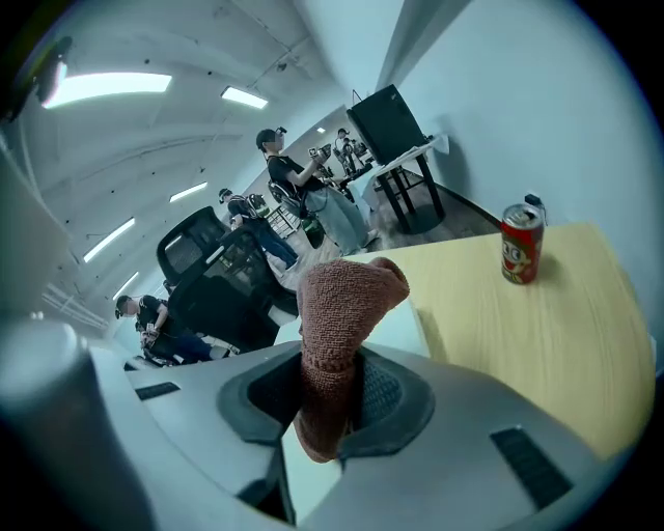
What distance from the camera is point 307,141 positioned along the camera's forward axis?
12.203 ft

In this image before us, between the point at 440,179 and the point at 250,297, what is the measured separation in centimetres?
226.2

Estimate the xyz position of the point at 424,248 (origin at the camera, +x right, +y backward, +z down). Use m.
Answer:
(0.194, -0.288, -0.026)

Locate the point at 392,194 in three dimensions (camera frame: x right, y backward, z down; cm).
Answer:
(59.1, -134.0, -62.8)

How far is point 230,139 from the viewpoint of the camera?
3.236m

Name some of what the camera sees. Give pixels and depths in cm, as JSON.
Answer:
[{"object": "brown cloth", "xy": [339, 306], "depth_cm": 7.5}]

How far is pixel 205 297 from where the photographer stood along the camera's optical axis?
1.633ft

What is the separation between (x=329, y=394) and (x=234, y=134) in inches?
209.21

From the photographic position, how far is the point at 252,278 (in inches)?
28.12

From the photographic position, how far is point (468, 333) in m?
0.140

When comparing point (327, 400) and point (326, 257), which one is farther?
point (326, 257)

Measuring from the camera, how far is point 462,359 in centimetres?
12.6

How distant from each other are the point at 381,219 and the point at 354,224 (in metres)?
0.761

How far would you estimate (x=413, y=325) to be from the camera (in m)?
0.145

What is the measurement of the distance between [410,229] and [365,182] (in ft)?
2.528

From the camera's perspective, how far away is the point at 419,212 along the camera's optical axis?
1.671m

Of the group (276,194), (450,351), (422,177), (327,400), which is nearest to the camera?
(327,400)

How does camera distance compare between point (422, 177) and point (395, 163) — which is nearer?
point (395, 163)
